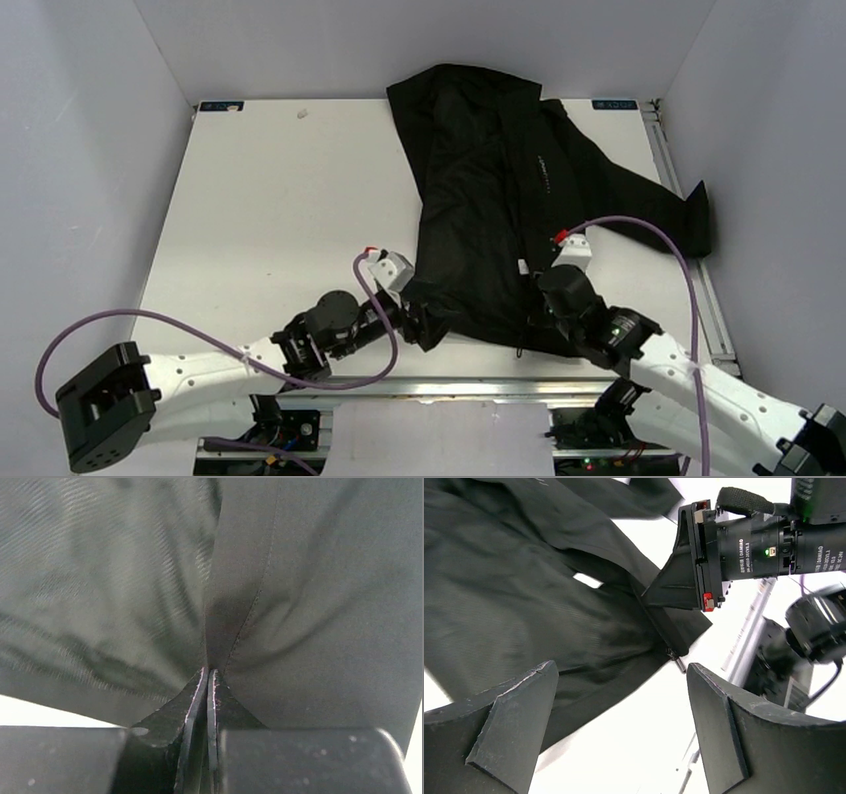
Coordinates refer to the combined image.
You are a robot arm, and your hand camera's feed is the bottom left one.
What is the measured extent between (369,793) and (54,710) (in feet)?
0.806

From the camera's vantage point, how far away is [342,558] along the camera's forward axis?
17.8 cm

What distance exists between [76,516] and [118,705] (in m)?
0.132

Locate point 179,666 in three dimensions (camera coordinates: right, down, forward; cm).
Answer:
(-2.1, 2.1, 20.7)

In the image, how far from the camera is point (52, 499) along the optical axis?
19.7 centimetres

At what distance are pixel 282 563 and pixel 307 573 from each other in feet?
0.056

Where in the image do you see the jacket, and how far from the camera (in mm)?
[298, 569], 178 mm

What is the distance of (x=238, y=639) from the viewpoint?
18.8 cm

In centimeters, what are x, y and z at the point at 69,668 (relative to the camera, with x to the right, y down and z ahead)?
(-10.2, 2.4, 21.9)

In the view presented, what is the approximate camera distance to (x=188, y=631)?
0.202 m

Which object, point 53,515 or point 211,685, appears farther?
point 53,515

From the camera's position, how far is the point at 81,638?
0.210 metres

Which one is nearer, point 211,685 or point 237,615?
point 211,685

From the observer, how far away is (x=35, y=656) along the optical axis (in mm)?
218

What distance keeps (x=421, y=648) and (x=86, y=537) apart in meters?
0.223

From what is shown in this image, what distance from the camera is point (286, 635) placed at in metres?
0.185

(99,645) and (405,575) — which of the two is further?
(99,645)

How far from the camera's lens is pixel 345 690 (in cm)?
18.4
